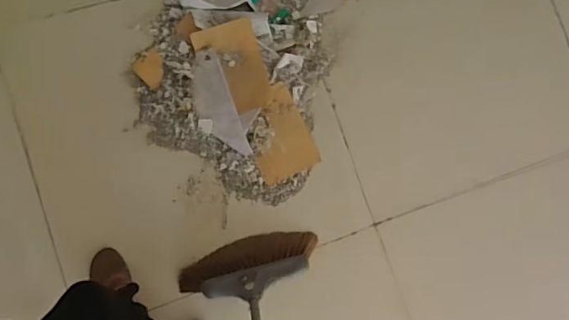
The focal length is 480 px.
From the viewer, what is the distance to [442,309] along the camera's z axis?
1354 mm

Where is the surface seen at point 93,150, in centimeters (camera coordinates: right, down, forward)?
(-50.9, -2.5, 127.1)

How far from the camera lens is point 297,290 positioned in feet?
4.22

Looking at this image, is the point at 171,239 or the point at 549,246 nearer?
the point at 171,239

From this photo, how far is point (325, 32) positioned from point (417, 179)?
49.8cm

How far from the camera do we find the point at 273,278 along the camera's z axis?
1.20 meters

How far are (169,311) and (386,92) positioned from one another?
0.83m

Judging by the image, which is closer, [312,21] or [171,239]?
[171,239]

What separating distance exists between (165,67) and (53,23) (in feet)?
1.06

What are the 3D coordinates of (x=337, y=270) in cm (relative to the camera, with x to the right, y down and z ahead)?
(14.3, 29.9, 131.3)

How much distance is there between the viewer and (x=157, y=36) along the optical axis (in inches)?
52.55

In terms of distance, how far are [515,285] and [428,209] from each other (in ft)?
1.12

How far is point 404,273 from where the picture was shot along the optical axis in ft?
4.40

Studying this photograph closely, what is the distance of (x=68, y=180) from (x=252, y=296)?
22.50 inches

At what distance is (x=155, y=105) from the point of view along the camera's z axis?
127.7 cm

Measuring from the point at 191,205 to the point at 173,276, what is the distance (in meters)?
0.19

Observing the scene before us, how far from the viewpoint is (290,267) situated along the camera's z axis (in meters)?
1.22

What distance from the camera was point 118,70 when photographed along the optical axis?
4.327 ft

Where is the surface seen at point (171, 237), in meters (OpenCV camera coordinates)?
(-0.296, 0.203, 1.256)

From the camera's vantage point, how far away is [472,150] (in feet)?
4.45
